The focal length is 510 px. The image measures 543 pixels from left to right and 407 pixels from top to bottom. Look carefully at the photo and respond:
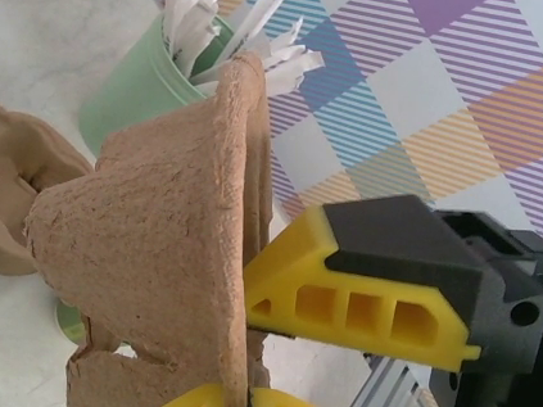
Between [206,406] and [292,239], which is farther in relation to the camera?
[292,239]

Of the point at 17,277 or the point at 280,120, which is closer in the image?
the point at 17,277

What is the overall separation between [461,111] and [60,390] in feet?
1.672

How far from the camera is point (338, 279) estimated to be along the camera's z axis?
11.8 centimetres

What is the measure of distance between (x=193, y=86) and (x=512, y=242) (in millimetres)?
329

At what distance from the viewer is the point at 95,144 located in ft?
1.659

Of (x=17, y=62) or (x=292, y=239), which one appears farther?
(x=17, y=62)

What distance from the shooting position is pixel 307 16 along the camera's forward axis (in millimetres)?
647

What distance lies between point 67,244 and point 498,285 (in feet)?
0.326

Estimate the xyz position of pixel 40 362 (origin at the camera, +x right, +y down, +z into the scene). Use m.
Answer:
(-0.192, 0.132, 0.401)

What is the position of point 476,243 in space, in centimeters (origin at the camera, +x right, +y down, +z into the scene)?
(5.6, 1.1, 14.2)

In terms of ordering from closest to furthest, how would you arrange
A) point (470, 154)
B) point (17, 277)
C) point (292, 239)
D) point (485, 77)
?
point (292, 239), point (17, 277), point (485, 77), point (470, 154)

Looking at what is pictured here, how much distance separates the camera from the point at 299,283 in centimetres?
12.1

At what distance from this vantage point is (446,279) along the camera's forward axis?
111mm

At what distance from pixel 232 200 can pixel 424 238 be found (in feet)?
0.193

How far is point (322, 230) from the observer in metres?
0.126

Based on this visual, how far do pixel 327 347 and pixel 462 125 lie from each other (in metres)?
0.319

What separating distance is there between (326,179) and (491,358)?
0.607 meters

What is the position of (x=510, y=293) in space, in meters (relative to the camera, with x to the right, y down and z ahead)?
(0.052, 0.020, 0.113)

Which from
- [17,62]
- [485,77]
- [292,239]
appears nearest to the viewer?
[292,239]

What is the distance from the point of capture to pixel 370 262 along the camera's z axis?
115 mm

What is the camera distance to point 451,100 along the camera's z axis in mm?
597

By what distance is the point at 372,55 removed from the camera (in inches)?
24.55
